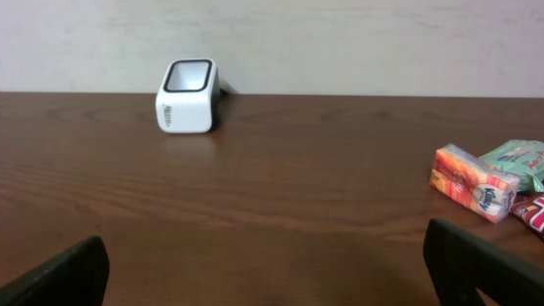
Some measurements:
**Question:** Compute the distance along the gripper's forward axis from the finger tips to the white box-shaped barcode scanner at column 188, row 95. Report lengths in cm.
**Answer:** 37.5 centimeters

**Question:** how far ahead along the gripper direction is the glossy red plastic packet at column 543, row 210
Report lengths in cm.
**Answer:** 16.9 centimeters

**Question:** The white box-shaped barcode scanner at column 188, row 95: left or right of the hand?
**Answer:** left

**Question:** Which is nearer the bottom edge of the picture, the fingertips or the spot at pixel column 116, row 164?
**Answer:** the fingertips

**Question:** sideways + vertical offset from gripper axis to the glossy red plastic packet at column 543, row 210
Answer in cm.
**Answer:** right: 26.8 centimeters, down: 11.1 centimeters

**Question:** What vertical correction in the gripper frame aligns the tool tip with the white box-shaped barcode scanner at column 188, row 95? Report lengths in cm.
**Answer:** down: 6.2 centimeters

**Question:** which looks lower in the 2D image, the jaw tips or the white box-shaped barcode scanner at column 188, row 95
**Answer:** the jaw tips

